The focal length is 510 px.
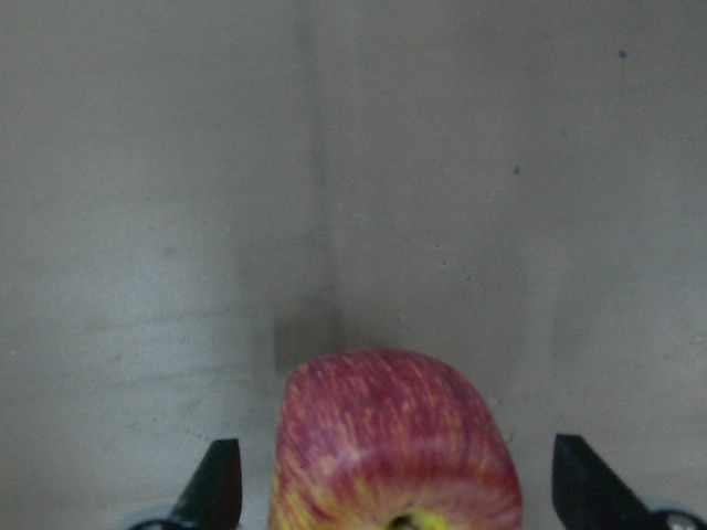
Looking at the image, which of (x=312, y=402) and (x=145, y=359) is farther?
(x=145, y=359)

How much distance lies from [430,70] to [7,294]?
150 millimetres

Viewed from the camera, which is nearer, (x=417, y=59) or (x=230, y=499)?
(x=230, y=499)

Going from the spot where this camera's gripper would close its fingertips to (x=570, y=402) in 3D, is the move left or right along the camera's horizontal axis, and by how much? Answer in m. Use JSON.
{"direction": "right", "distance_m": 0.062}

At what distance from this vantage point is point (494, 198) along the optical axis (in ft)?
0.537

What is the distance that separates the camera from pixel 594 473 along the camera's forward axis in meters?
0.122

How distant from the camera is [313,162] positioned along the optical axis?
159 mm

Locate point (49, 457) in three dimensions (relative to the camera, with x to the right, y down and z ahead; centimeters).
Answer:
(-10.3, 6.5, 17.2)

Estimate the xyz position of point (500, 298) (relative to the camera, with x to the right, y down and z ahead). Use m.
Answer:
(0.048, 0.011, 0.169)

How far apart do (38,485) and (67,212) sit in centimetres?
9.5

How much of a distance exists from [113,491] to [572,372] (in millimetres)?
162

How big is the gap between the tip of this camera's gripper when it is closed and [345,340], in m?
0.038

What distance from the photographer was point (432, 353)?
0.172 meters

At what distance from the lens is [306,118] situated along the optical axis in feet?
0.515

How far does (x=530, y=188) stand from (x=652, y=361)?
75 mm

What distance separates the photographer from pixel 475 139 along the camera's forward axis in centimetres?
16.0

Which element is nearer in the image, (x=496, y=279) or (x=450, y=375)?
(x=450, y=375)

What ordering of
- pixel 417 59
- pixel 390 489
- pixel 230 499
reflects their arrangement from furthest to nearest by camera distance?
pixel 417 59, pixel 230 499, pixel 390 489

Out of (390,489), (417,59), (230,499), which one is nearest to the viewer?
(390,489)

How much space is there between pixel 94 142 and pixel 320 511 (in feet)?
0.408

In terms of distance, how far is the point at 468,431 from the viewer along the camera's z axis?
0.373 ft

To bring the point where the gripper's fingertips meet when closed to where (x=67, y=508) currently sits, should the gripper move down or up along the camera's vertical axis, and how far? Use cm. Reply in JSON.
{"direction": "down", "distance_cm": 2.6}

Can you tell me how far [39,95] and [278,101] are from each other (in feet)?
0.234

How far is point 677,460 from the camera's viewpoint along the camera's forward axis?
0.182m

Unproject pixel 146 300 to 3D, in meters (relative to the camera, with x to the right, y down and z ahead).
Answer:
(-0.067, 0.011, 0.164)

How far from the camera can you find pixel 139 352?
6.59 inches

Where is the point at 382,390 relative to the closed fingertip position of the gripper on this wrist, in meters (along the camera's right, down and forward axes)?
(-0.006, -0.028, -0.038)
